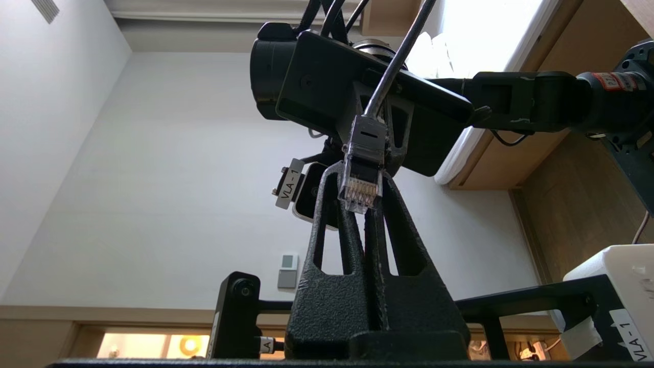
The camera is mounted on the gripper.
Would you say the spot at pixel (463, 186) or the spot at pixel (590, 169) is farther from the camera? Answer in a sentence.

In terms of distance to the camera, between the spot at pixel (463, 186) and the spot at pixel (590, 169) the larger belongs to the spot at pixel (463, 186).

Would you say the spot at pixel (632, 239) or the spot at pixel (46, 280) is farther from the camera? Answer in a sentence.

In terms of distance to the camera, between the spot at pixel (632, 239) and the spot at pixel (46, 280) the larger belongs to the spot at pixel (46, 280).

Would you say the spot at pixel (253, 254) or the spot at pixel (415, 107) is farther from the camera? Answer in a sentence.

In terms of distance to the camera, between the spot at pixel (253, 254) and the spot at pixel (415, 107) the larger belongs to the spot at pixel (253, 254).

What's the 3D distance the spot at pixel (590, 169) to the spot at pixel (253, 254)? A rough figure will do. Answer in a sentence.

Measured point to point, the spot at pixel (590, 169) and the spot at pixel (253, 254) are 5 feet apart.

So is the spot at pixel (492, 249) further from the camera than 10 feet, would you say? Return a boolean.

False

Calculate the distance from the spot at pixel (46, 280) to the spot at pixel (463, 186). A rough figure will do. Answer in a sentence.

A straight line from the spot at pixel (46, 280) to the spot at pixel (463, 186) would be 7 feet long.

